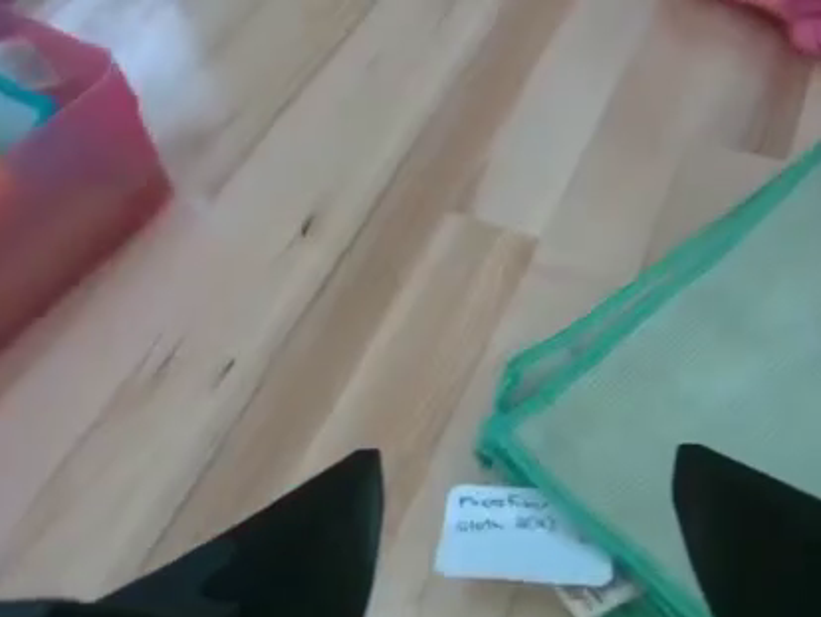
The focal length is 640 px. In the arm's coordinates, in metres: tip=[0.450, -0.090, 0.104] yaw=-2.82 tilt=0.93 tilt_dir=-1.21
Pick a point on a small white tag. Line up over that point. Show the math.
Small white tag: pixel (510, 542)
Going straight down, the gripper lands at: (520, 613)
Error right in the image ~ -0.003 m
Error up in the image ~ 0.017 m
Image right, in the arm's axes = (cos(yaw), sin(yaw)) = (cos(-2.82), sin(-2.82)) = (-0.949, -0.316)
Image up, in the arm's axes = (-sin(yaw), cos(yaw)) = (0.316, -0.949)
Move = error right * image right + error up * image up = -0.003 * (-0.949, -0.316) + 0.017 * (0.316, -0.949) = (0.008, -0.015) m
Target = tip + move = (0.450, -0.090) + (0.008, -0.015) = (0.458, -0.105) m
Distance to move = sqrt(0.008**2 + (-0.015)**2) = 0.017 m
Lined up to begin with (within 0.02 m)? 0.017 < 0.02, so yes
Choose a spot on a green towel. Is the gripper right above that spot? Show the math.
Green towel: pixel (766, 350)
Going straight down, the gripper lands at: (520, 613)
Error right in the image ~ 0.094 m
Error up in the image ~ 0.089 m
Image right, in the arm's axes = (cos(yaw), sin(yaw)) = (cos(-2.82), sin(-2.82)) = (-0.949, -0.316)
Image up, in the arm's axes = (-sin(yaw), cos(yaw)) = (0.316, -0.949)
Move = error right * image right + error up * image up = 0.094 * (-0.949, -0.316) + 0.089 * (0.316, -0.949) = (-0.061, -0.114) m
Target = tip + move = (0.450, -0.090) + (-0.061, -0.114) = (0.389, -0.204) m
Distance to move = sqrt((-0.061)**2 + (-0.114)**2) = 0.129 m
Lined up (within 0.02 m)? 0.129 >= 0.02, so no
